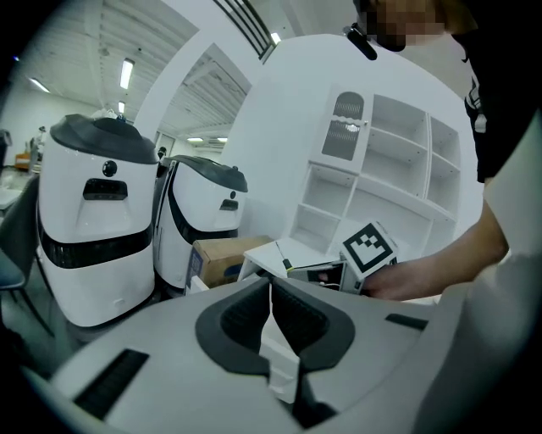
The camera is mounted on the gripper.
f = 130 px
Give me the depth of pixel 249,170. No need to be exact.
Roughly 1263 mm.
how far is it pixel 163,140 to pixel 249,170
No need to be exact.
Roughly 5747 mm.
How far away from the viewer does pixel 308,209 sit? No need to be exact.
Roughly 982 mm.
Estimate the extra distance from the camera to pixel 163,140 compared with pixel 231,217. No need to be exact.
Roughly 3069 mm.
